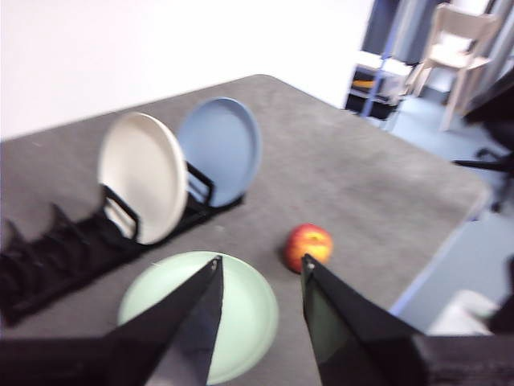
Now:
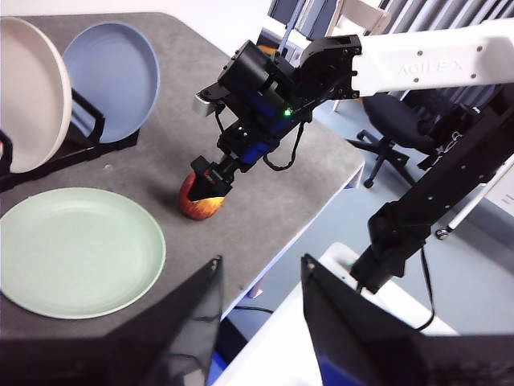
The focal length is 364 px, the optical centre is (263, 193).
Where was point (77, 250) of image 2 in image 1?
hidden
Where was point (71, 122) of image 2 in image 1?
[189, 192]
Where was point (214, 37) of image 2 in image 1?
[308, 84]
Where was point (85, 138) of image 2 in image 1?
[200, 204]
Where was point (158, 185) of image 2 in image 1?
[265, 241]
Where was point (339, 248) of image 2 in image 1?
[467, 296]
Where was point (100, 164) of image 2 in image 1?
[212, 226]
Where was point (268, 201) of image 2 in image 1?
[379, 248]
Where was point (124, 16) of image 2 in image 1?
[226, 85]
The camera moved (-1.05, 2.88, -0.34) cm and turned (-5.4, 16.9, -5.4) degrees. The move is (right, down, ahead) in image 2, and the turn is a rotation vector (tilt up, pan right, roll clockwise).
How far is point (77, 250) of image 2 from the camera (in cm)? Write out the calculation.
In image 1: hidden, so can't triangulate
Depth by eye ≈ 47.2 cm
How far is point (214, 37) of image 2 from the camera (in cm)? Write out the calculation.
In image 1: (308, 84)
Lens distortion: small
Corrected for the turn = (308, 84) rotated by (5.4, -16.9, 5.4) degrees = (212, 45)
Parallax in y = 45 - 37 = 8 px, too small to triangulate
Depth by eye ≈ 145.6 cm
